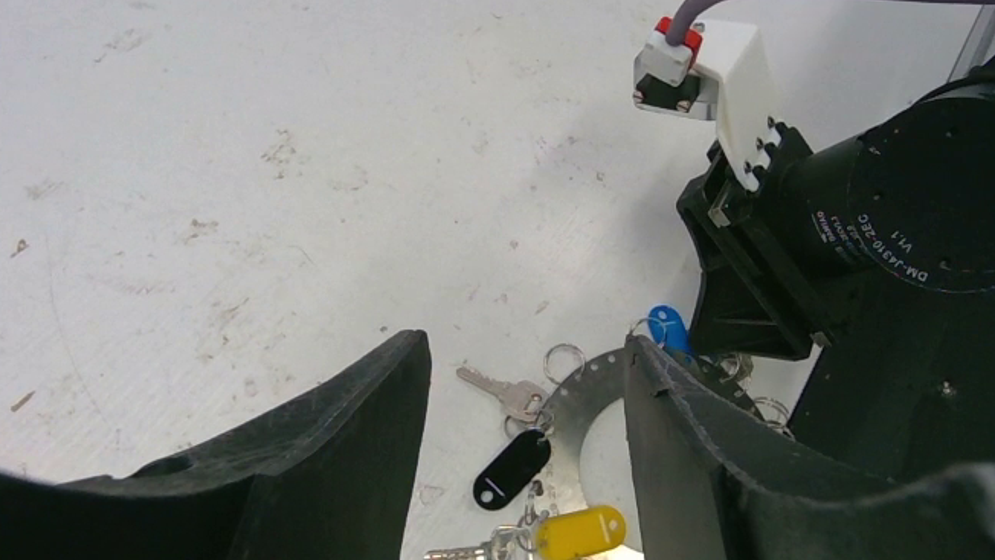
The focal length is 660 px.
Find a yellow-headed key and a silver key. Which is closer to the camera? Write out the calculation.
Yellow-headed key: at (580, 534), depth ≈ 33.4 cm
Silver key: at (521, 397), depth ≈ 36.9 cm
Depths: 33.4 < 36.9
Closer: yellow-headed key
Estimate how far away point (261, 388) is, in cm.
35.5
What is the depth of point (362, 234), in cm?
40.1
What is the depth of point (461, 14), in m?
0.490
